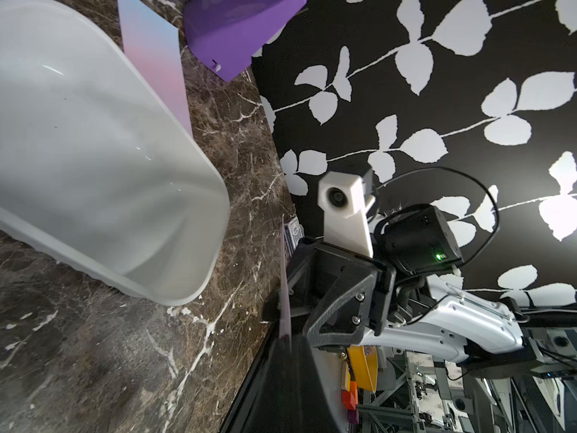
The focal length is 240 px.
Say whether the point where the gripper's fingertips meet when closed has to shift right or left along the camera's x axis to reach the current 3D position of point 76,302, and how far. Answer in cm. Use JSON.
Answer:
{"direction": "left", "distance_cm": 18.6}

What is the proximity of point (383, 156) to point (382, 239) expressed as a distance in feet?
1.46

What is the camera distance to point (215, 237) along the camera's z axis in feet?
0.98

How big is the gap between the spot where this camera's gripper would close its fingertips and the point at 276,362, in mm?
18

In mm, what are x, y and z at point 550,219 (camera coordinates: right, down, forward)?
(611, 7, 572)

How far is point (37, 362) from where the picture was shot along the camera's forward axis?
18.6 cm

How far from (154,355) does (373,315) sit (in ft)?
0.78

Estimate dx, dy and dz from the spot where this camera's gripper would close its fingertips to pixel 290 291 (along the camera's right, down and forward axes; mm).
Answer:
(3, 15, 123)

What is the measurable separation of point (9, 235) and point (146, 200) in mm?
117

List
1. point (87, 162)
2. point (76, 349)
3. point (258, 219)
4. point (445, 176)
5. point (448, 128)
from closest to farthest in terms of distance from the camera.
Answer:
point (76, 349), point (87, 162), point (258, 219), point (448, 128), point (445, 176)

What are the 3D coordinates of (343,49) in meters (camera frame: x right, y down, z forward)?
(0.134, -0.385, 0.589)

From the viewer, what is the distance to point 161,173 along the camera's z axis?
0.30 metres

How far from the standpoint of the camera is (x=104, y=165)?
24.9 cm

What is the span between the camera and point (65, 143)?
22.3 centimetres

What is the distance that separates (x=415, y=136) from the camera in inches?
23.83

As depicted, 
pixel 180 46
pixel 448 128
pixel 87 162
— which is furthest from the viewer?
pixel 448 128

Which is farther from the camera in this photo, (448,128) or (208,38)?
(448,128)

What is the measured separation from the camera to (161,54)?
13.60 inches

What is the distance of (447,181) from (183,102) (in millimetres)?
627

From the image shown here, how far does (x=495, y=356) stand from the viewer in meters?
0.38

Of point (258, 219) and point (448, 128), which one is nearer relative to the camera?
point (258, 219)

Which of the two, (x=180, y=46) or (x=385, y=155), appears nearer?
(x=180, y=46)

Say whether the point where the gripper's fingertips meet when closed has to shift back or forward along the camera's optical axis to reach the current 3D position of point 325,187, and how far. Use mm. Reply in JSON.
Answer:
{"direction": "forward", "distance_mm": 106}

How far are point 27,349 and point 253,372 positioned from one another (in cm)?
30.7

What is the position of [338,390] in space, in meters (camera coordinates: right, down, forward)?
(0.152, 0.501, 0.762)

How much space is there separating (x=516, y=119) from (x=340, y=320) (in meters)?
0.63

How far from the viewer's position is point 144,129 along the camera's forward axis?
269 mm
